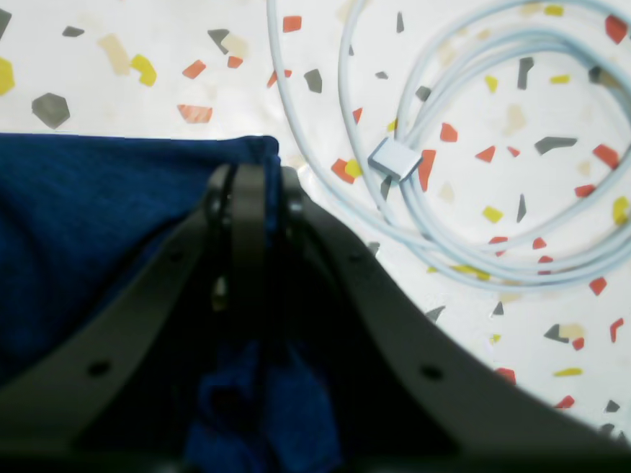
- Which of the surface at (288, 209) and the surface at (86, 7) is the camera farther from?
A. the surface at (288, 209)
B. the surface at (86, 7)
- B. the surface at (86, 7)
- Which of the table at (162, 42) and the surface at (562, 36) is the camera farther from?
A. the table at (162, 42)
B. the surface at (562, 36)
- B. the surface at (562, 36)
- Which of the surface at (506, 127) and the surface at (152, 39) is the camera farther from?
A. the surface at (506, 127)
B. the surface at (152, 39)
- A. the surface at (506, 127)
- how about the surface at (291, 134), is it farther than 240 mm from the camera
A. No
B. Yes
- A. No
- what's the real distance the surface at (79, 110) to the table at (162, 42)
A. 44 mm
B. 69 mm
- A. 44 mm
